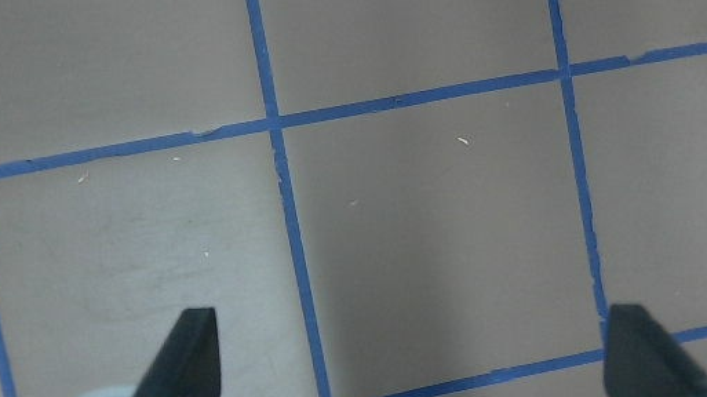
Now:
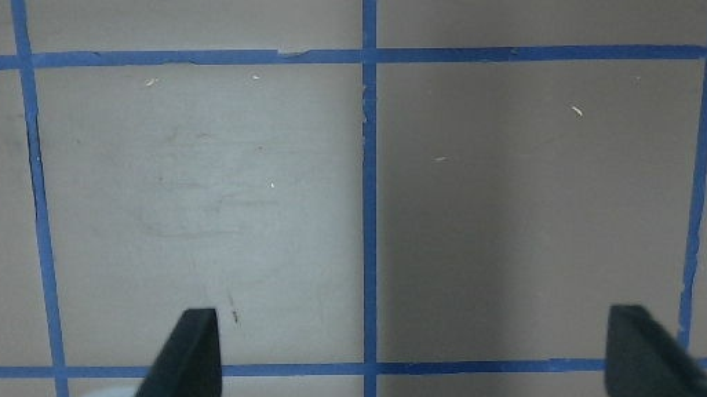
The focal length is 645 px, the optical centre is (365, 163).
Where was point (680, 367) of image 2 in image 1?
on the gripper
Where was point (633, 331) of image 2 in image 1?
on the gripper
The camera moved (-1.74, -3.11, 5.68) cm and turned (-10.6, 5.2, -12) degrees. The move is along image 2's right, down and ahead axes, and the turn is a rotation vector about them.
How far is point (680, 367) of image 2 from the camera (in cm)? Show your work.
In image 1: it moves with the camera, so can't triangulate
Estimated depth ≈ 11.4 cm
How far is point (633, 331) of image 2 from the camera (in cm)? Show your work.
In image 1: it moves with the camera, so can't triangulate
Estimated depth ≈ 13.0 cm
